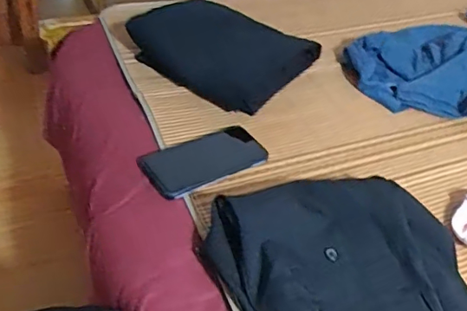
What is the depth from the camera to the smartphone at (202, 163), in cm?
69.1
